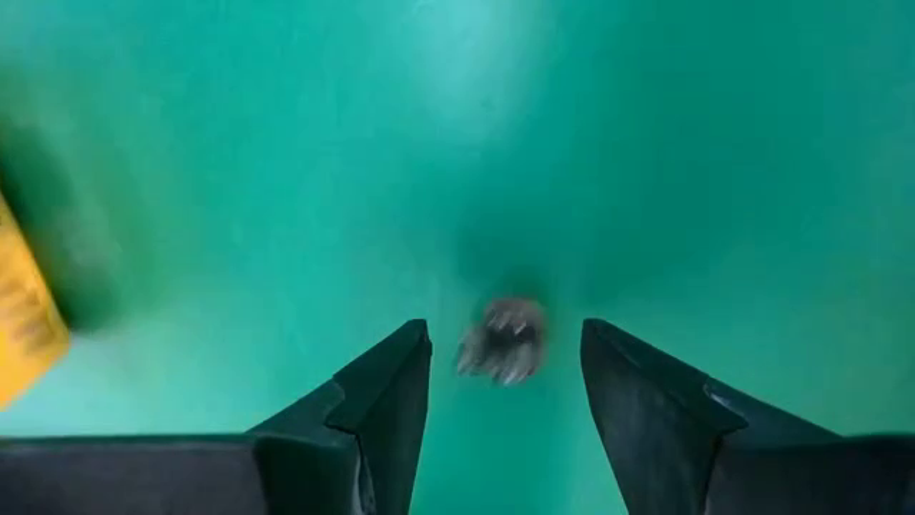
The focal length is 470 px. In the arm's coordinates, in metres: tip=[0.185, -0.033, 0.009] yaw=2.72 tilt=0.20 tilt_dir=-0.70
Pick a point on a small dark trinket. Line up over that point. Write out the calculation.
Small dark trinket: pixel (502, 341)
Going straight down, the gripper lands at: (505, 340)
Error right in the image: about -0.001 m
Error up in the image: about 0.000 m
Image right, in the arm's axes = (cos(yaw), sin(yaw)) = (cos(2.72), sin(2.72)) = (-0.912, 0.409)
Image up, in the arm's axes = (-sin(yaw), cos(yaw)) = (-0.409, -0.912)
Move = error right * image right + error up * image up = -0.001 * (-0.912, 0.409) + 0.000 * (-0.409, -0.912) = (0.001, 0.000) m
Target = tip + move = (0.185, -0.033) + (0.001, 0.000) = (0.186, -0.033) m
Length of the move = sqrt(0.001^2 + 0.000^2) = 0.001 m
Lined up before the move (within 0.02 m)? 0.001 < 0.02, so yes
